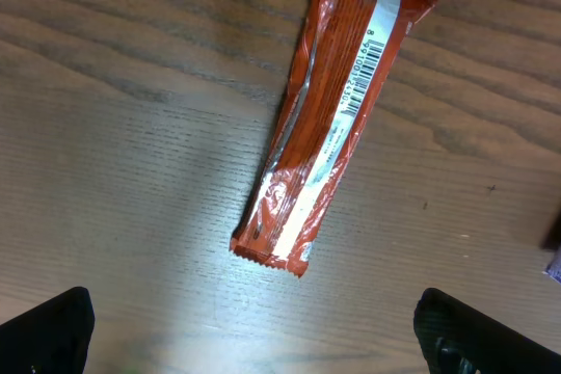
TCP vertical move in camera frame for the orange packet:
Up
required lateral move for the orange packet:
Right
